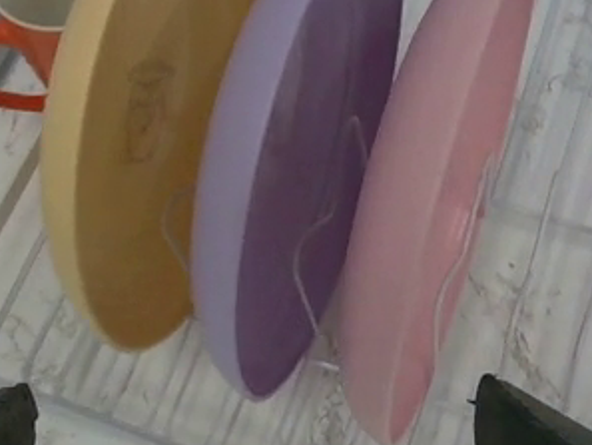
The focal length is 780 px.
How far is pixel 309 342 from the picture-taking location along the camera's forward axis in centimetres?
37.0

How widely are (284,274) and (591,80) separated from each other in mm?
253

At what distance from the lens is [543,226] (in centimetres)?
42.3

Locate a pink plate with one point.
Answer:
(449, 184)

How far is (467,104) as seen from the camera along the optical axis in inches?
8.85

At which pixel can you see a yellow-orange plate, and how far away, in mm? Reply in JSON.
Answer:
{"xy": [140, 124], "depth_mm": 335}

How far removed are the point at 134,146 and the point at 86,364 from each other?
130 millimetres

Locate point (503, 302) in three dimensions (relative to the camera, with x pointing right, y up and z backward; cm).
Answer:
(10.7, -4.2, -40.8)

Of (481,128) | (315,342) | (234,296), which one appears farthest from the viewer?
(315,342)

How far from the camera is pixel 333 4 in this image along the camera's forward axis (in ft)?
1.03

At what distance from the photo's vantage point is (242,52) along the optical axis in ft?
0.79

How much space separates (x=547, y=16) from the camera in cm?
49.2

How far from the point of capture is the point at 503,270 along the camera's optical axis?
1.366 ft

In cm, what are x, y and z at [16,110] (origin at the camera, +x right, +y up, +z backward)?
(-16.9, 6.7, -47.4)

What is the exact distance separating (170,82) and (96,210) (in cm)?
7.8

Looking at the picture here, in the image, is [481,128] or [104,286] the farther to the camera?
[481,128]

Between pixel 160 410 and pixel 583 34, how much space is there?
330 mm

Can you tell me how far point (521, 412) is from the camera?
12.3cm

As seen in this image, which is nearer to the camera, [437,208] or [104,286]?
[437,208]

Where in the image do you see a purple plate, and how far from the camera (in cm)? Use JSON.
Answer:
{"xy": [290, 164], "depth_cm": 30.9}
